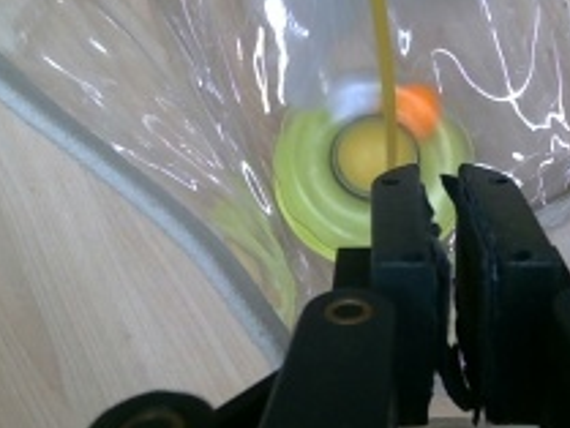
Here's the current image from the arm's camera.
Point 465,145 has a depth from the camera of 28.6 cm.
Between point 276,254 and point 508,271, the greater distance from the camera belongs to point 276,254.
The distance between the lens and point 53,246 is 31.1 cm.
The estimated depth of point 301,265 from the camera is 30.2 cm.
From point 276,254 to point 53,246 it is 10.7 cm.
